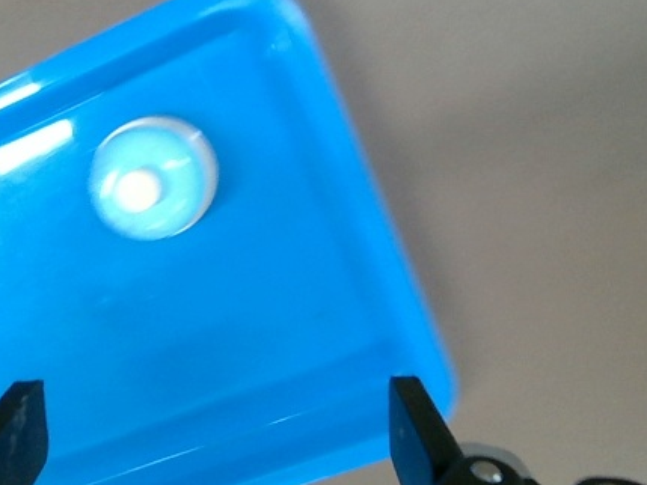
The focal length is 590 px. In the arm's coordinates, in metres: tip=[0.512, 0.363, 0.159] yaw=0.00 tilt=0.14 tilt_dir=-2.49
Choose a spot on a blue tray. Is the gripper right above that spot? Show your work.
Blue tray: at (216, 359)
Spot straight below the gripper: (265, 226)
Gap right in the picture ≈ -0.029 m
Gap up in the picture ≈ -0.081 m
Picture right, in the arm's axes = (cos(yaw), sin(yaw)) = (cos(0.00), sin(0.00)) = (1.000, 0.000)
Picture up, in the arm's axes = (-sin(yaw), cos(yaw)) = (0.000, 1.000)
Move = gap right * picture right + gap up * picture up = -0.029 * (1.000, 0.000) + (-0.081) * (0.000, 1.000) = (-0.029, -0.081) m
New position = tip + move = (0.512, 0.363) + (-0.029, -0.081) = (0.483, 0.282) m
Distance to move = sqrt((-0.029)^2 + (-0.081)^2) = 0.086 m
Lined up (within 0.02 m)? 0.086 >= 0.02, so no
